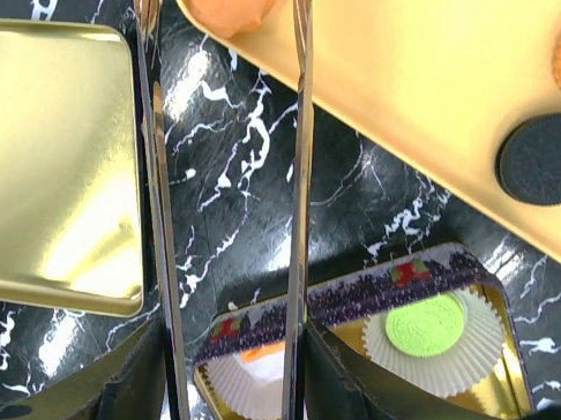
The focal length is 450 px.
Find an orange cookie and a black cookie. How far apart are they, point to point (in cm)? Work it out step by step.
Orange cookie: pixel (229, 8), depth ~ 21.5 cm
Black cookie: pixel (550, 158), depth ~ 21.9 cm
Gap across the image ~ 17.3 cm
Depth gap = 21.9 - 21.5 = 0.4 cm
Total distance = sqrt(gap across the image**2 + depth gap**2) = sqrt(17.3**2 + 0.4**2) = 17.3 cm
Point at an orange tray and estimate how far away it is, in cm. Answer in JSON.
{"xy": [434, 70], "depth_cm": 22.5}
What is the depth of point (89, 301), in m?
0.314
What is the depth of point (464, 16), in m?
0.214
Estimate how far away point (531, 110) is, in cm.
22.3
